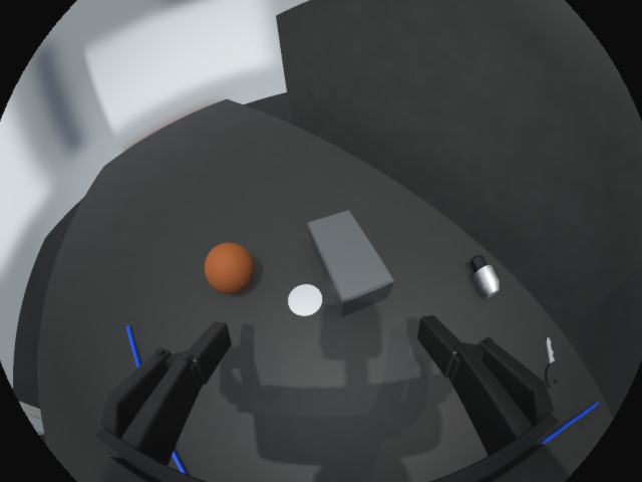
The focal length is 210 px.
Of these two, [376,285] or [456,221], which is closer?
[376,285]

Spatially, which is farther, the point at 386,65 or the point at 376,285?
the point at 386,65

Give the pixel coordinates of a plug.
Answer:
[485,276]

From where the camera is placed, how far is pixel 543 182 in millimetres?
244

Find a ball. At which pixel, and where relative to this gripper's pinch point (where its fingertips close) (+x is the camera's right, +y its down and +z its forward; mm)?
[229, 268], offset (-64, -34, 27)

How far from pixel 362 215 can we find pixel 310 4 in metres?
0.843

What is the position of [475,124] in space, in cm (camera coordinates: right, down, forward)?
(33.3, -25.1, 32.3)

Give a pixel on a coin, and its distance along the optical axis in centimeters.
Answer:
(305,300), 15.2 centimeters

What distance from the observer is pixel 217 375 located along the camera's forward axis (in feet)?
0.390

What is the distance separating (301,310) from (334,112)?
30.95 inches

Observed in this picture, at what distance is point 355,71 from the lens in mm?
510

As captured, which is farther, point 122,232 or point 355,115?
point 355,115

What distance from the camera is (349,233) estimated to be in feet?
0.505

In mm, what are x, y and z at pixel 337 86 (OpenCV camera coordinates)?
(58, -543, 614)

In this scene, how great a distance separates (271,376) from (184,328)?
85mm

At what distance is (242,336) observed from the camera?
13.8 cm

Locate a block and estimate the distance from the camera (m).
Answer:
(349, 262), 0.138 m

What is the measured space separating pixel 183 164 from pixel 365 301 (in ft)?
1.337

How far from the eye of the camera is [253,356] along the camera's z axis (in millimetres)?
128

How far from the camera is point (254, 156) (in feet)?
1.013

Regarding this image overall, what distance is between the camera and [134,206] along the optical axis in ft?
0.887
